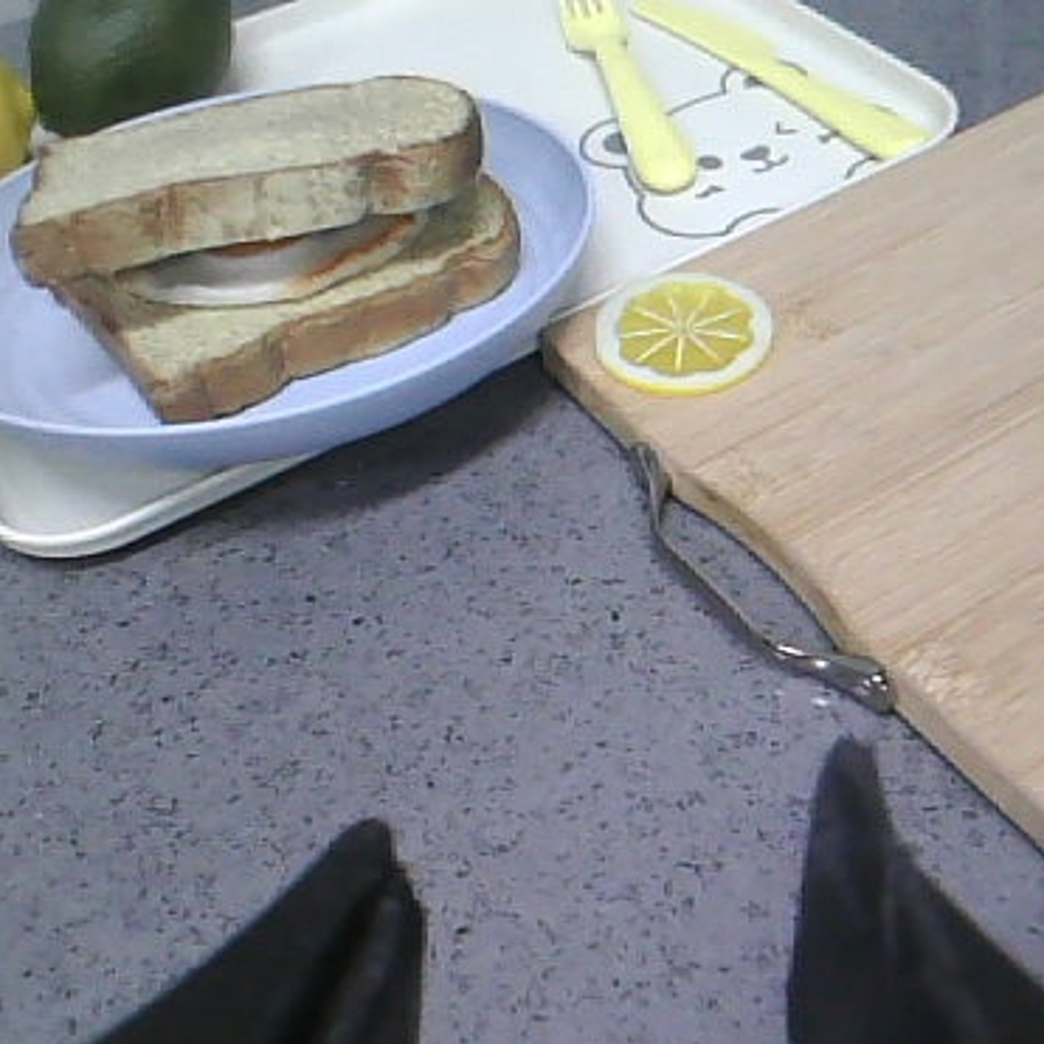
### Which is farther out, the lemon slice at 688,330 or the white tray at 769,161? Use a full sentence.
Of the lemon slice at 688,330 and the white tray at 769,161, the one sitting further away is the white tray.

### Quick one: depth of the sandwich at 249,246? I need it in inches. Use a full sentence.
In this image, the depth of the sandwich at 249,246 is roughly 16.7in.

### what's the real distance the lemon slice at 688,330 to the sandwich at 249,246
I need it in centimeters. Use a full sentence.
The vector from the lemon slice at 688,330 to the sandwich at 249,246 has a length of 13.7cm.

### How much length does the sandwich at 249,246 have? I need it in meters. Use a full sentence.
A ruler laid along the sandwich at 249,246 would read about 0.148m.

